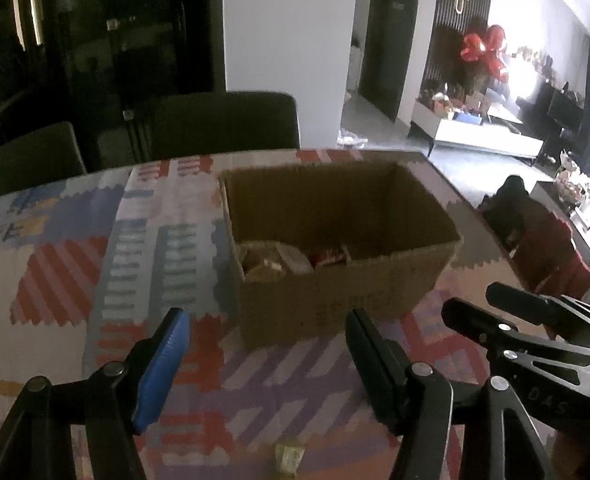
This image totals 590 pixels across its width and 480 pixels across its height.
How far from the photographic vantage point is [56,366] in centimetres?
25.3

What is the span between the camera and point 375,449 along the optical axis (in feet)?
0.806

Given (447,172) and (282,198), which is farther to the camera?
(447,172)

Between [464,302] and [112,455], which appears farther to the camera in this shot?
[464,302]

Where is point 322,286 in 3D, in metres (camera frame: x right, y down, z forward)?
(0.023, 0.039, 0.240)

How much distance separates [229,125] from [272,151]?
13.0 centimetres

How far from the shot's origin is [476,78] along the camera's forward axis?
191.5cm

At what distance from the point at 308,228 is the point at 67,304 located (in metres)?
0.377

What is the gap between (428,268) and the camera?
274mm

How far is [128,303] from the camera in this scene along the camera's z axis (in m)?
0.339

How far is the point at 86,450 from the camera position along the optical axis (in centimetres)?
19.3

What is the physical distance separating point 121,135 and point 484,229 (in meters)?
1.632

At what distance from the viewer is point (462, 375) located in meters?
0.307

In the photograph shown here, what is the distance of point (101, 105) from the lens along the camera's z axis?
1.113 metres

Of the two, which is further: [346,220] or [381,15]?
[381,15]

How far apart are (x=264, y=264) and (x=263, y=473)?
0.793 feet

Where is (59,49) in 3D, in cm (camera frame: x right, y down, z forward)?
(-110.4, -93.7, 79.1)
